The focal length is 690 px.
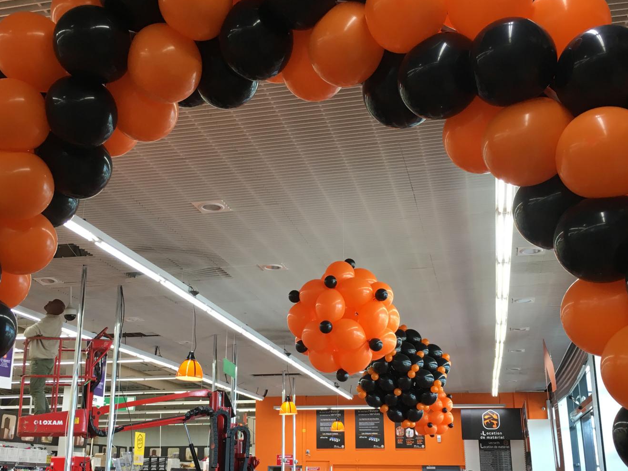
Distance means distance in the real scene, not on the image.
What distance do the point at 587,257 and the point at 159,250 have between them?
7.31 meters

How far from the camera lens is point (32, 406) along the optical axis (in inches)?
327

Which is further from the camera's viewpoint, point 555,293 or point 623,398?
point 555,293

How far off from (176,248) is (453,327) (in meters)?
6.05

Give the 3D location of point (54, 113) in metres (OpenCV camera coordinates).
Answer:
(-0.97, -0.45, 2.57)

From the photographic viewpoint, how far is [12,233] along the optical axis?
2720mm

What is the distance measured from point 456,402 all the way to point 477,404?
2.10 feet

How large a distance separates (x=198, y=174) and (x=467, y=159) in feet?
14.5

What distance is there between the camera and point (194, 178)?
6.51 metres

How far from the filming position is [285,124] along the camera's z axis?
551 centimetres

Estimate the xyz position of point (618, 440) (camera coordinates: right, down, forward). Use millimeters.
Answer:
(764, 515, 1756)

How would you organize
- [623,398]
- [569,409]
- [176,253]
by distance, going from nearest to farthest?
1. [623,398]
2. [176,253]
3. [569,409]

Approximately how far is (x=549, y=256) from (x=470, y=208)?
2063mm

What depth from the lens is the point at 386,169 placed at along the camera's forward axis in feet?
20.7

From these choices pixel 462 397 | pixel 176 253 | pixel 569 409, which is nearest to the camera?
pixel 176 253

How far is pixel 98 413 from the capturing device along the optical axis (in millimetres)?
8048

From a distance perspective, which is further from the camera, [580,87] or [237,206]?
[237,206]

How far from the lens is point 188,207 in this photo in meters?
7.22

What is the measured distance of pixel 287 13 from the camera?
2.35 metres

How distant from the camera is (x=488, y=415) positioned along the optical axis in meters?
21.5

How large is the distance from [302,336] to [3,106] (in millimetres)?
3903

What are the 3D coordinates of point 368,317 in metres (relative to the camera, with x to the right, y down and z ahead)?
(0.47, 0.70, 5.99)
